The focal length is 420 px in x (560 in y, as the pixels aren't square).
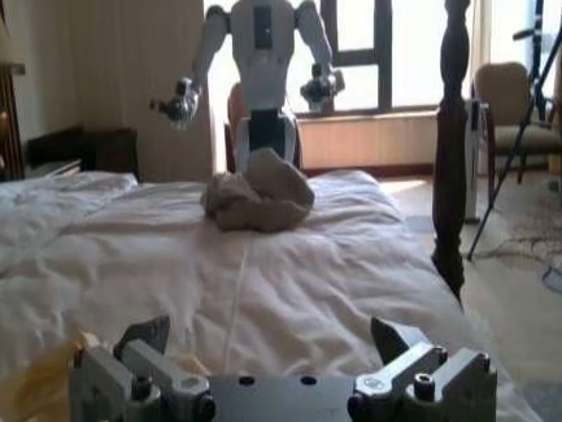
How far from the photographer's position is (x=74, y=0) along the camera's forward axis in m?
3.354

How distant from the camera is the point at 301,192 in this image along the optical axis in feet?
4.380

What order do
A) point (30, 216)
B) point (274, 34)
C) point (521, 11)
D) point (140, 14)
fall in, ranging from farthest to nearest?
point (521, 11) > point (140, 14) > point (274, 34) > point (30, 216)

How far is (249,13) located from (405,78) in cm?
321.6

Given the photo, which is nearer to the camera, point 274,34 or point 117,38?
point 274,34

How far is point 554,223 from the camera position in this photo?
3075mm

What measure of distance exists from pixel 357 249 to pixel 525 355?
3.873ft

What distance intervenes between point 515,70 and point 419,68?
935mm

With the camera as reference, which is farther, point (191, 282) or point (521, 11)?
point (521, 11)

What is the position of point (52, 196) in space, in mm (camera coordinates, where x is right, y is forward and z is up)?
(-806, 1418, 37)

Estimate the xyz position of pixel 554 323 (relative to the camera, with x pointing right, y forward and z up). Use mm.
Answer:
(1212, 1994, -375)

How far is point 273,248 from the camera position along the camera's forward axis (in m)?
1.033

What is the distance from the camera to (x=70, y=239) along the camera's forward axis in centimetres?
116.4

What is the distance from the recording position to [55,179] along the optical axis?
63.72 inches

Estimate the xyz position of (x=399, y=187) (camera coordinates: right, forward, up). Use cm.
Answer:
(111.3, 413.3, 17.2)

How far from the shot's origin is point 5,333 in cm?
76.1

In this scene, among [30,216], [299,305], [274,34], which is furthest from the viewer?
[274,34]

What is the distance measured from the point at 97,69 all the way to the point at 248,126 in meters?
2.156

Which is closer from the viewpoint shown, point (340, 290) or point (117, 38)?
point (340, 290)

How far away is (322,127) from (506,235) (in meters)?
2.044

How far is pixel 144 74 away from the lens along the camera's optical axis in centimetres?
347.2

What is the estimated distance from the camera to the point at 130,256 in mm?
1046

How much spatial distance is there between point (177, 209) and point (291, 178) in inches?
16.24
